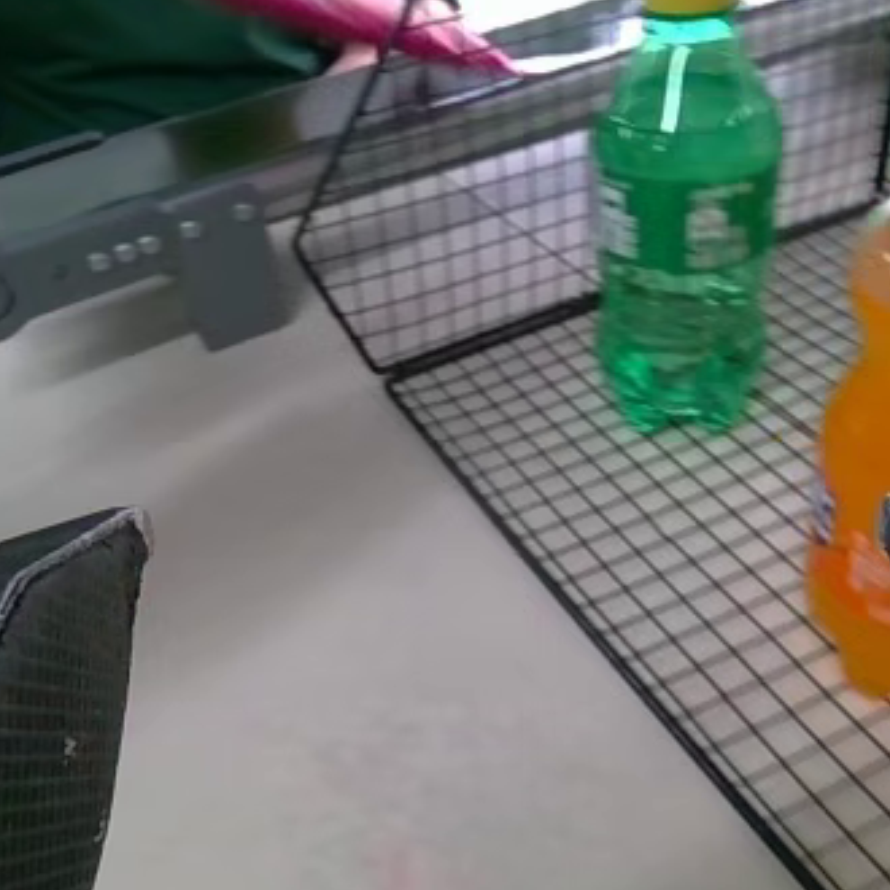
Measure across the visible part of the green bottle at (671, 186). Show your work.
True size: about 5.6 cm
Endpoints: (597, 186), (775, 186)
Size in pixels = 775 - 597 = 178 px
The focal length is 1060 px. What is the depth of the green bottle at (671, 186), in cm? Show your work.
Depth = focal length * true size / size in pixels = 1060 * 5.6 / 178 = 33.3 cm
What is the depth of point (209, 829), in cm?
28.2
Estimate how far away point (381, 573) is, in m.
0.35
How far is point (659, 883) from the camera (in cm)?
25.4
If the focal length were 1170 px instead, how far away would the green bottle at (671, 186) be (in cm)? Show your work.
Depth = focal length * true size / size in pixels = 1170 * 5.6 / 178 = 36.8 cm
